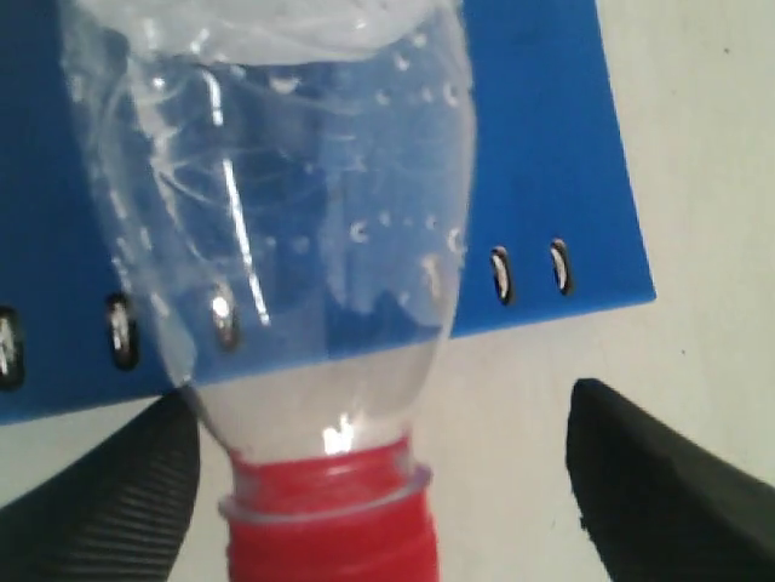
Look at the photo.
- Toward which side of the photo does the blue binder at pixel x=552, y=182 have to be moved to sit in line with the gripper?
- left
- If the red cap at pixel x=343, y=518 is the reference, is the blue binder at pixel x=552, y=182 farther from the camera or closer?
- farther
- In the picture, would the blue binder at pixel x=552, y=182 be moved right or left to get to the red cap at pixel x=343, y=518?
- left
